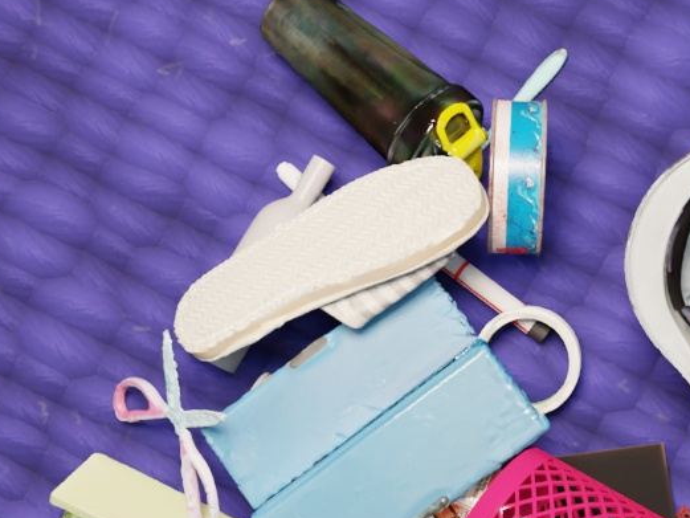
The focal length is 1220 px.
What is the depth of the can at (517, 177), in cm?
101.5
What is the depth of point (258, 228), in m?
1.012
